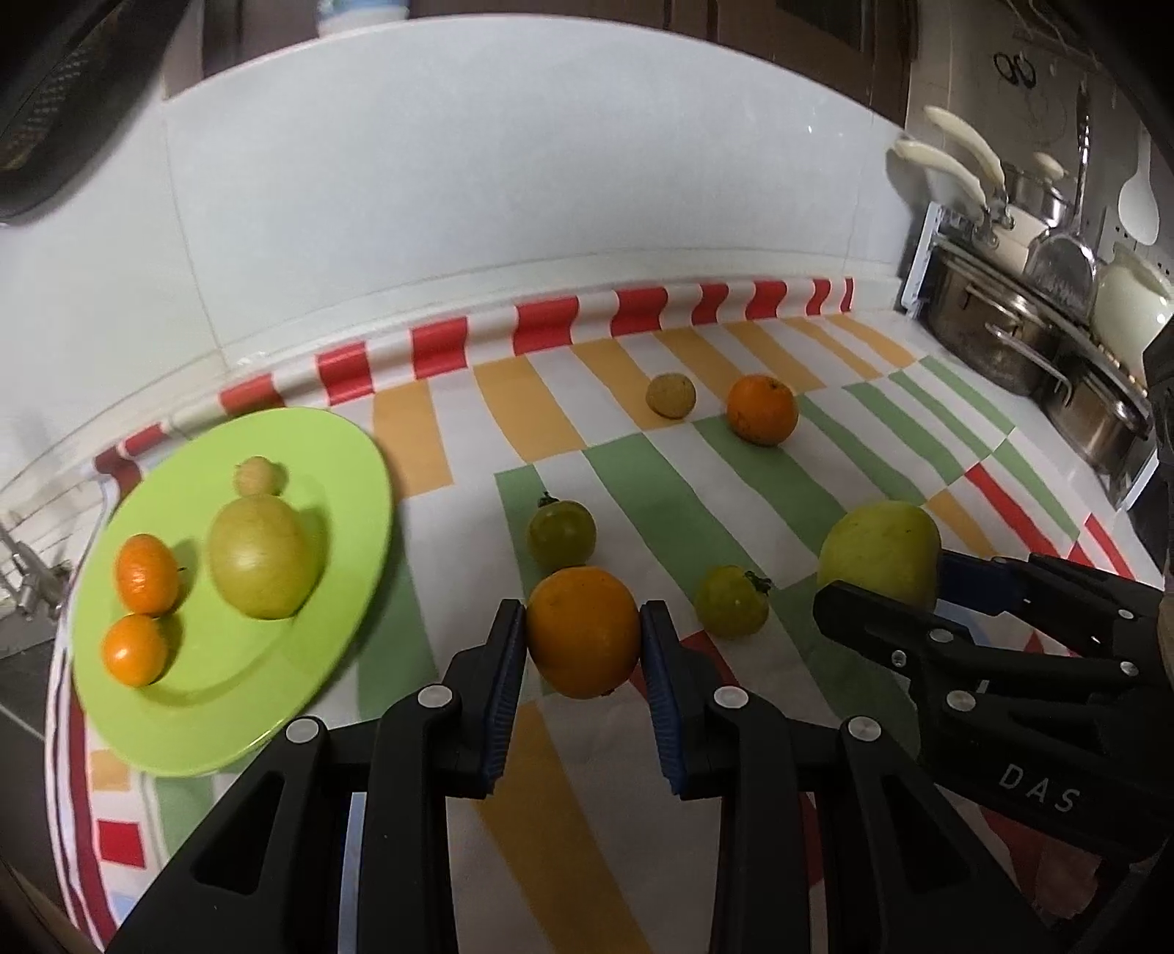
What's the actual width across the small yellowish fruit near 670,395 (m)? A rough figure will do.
~0.03 m
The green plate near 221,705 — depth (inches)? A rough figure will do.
~5 in
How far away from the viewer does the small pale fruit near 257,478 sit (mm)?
~189 mm
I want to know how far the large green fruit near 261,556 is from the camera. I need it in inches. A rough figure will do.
~5 in
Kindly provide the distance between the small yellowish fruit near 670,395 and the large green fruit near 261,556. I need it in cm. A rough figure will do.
~22 cm
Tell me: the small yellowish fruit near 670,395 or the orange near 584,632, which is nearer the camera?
the orange
